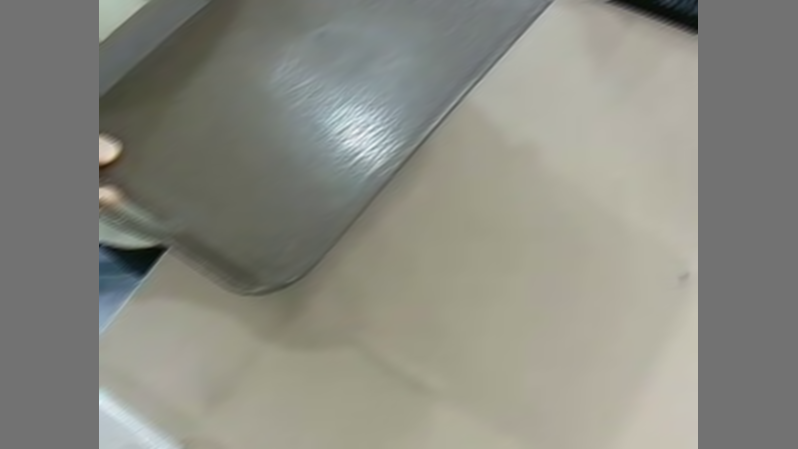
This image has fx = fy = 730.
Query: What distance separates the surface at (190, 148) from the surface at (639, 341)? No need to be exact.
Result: approx 37 cm
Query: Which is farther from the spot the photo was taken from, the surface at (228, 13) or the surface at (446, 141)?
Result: The surface at (446, 141) is more distant.
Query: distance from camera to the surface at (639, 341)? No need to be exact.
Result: Roughly 55 cm.
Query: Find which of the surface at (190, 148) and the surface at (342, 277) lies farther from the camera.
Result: The surface at (342, 277) is the farther one.
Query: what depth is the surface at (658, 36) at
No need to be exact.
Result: The depth is 71 cm.
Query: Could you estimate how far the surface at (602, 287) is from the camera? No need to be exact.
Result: I'd say 58 cm.
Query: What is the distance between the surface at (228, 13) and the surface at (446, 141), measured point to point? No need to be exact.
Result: About 23 cm, straight-line.
